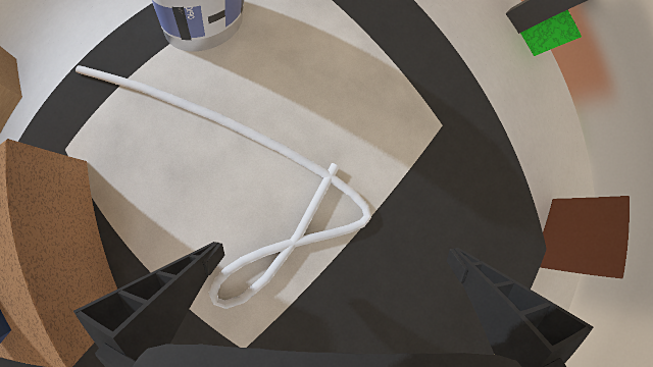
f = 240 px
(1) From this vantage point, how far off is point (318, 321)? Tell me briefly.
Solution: Maybe 159 millimetres.
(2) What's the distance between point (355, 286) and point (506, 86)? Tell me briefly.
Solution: Roughly 1891 millimetres in a straight line.
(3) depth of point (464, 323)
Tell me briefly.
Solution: 212 millimetres.
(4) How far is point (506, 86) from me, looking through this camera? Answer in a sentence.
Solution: It's roughly 1298 millimetres from the lens.
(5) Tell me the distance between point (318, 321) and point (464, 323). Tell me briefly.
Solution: 185 millimetres or so.
